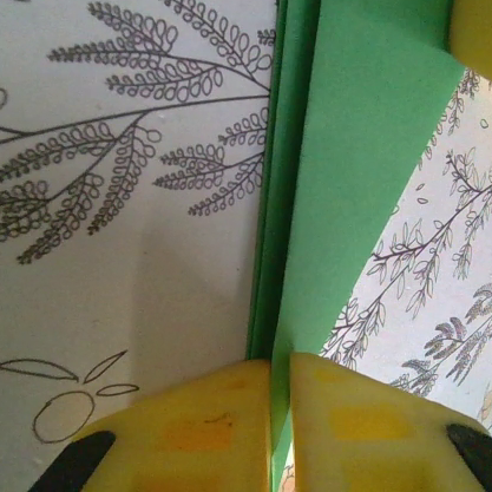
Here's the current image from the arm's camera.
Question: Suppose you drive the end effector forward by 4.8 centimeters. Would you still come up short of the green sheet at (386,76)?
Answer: No.

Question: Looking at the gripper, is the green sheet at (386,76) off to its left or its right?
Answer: Right.

